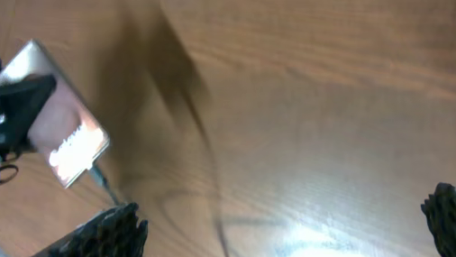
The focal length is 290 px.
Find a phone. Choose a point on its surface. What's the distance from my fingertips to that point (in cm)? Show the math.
Where the fingertips would meet: at (271, 219), depth ≈ 9.5 cm
Phone: at (68, 135), depth ≈ 31.2 cm
Forward = object depth − fingertip depth = 31.2 − 9.5 = 21.7 cm
Right of the fingertips ≈ -21.9 cm
Down from the fingertips ≈ -1.0 cm
Distance = √(forward² + right² + down²) = √(21.7² + (-21.9)² + (-1.0)²) = 30.8 cm
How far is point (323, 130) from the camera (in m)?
0.353
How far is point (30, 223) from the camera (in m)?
0.583
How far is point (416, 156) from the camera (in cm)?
30.8
